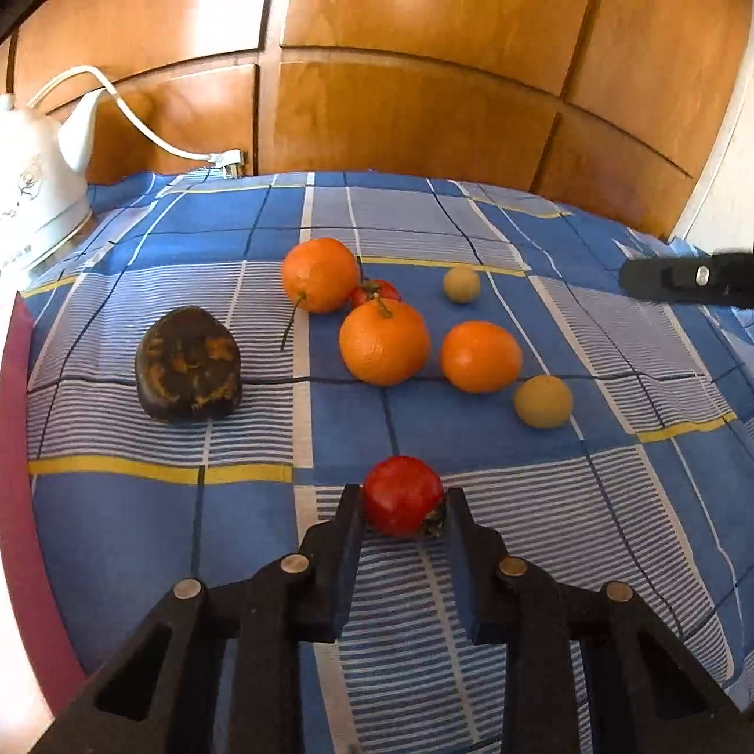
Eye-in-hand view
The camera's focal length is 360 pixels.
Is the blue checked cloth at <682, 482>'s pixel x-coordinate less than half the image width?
no

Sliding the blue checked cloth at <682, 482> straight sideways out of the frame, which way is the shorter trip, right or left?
right

